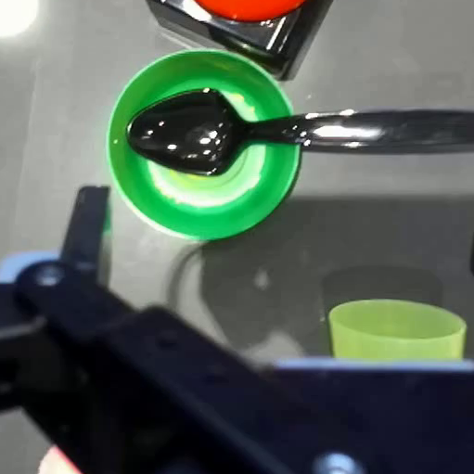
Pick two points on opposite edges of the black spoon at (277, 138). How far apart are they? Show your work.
Real size: about 22.5 cm
Edge pixels: (125, 127), (462, 152)
Apparent size = sqrt((462 - 125)^2 + (152 - 127)^2) = 338 px
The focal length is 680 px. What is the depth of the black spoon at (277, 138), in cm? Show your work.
Distance = focal length * real size / apparent size = 680 * 22.5 / 338 = 45.3 cm
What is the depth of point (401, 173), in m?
0.458
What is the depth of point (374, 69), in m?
0.461
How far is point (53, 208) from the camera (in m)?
0.477
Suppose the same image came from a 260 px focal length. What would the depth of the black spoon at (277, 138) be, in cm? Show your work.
Distance = focal length * real size / apparent size = 260 * 22.5 / 338 = 17.3 cm
